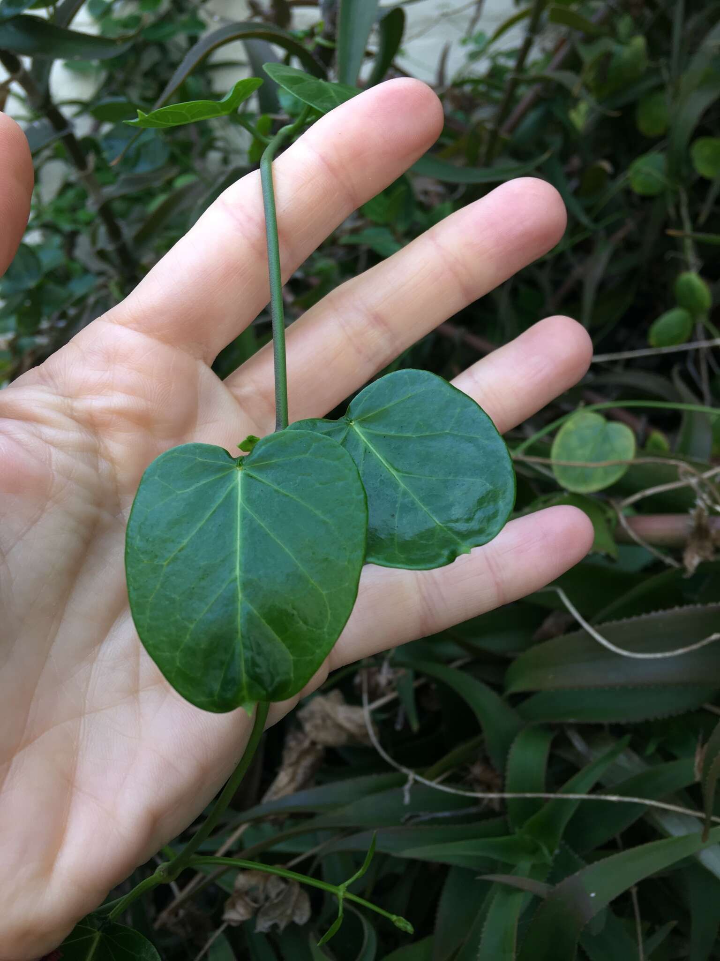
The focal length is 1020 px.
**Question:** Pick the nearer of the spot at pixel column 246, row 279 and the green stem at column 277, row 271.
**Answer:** The green stem at column 277, row 271

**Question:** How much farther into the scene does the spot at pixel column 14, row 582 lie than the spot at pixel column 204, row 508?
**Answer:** 31mm

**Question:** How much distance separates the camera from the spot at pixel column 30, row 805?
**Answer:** 187mm

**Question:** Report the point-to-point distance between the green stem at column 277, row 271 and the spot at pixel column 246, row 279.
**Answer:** 38mm

